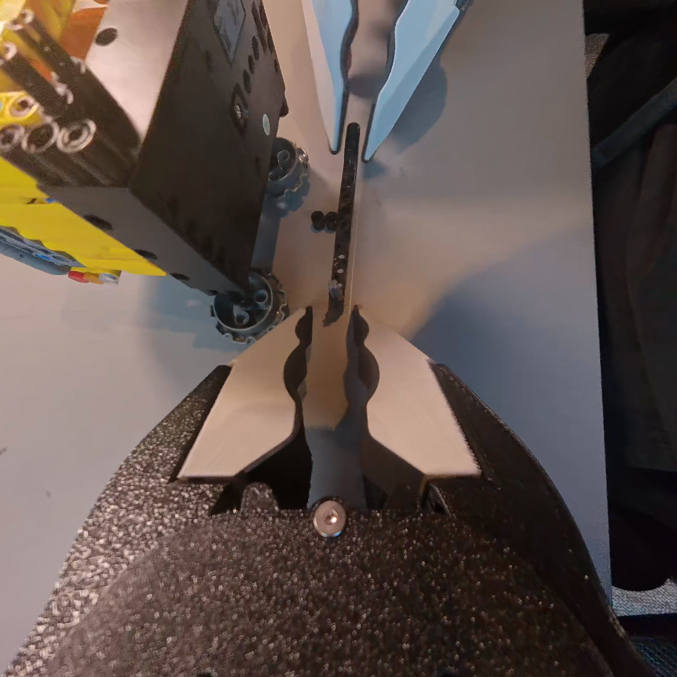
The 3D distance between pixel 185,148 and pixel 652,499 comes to 276 mm.
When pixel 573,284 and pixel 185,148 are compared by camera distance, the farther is pixel 573,284.
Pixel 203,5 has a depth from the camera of 78 mm.
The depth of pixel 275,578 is 45 mm.
